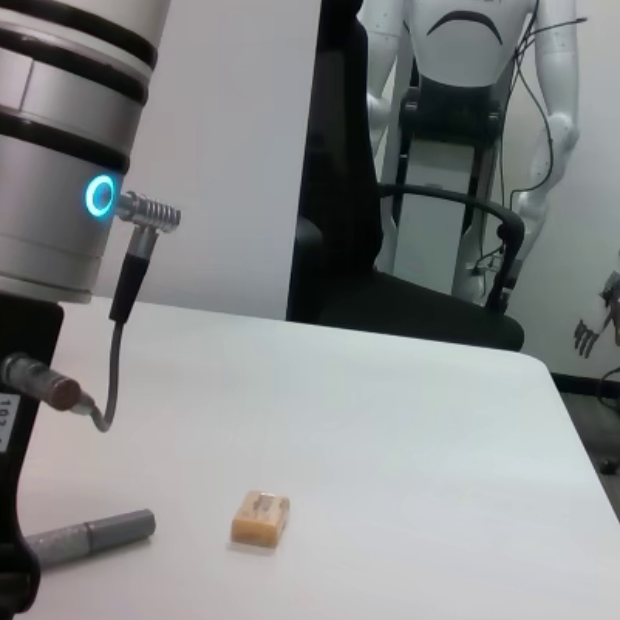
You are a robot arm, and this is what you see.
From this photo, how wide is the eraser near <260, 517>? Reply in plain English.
roughly 2.4 cm
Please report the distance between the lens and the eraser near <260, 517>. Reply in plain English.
I'd estimate 45.6 cm.
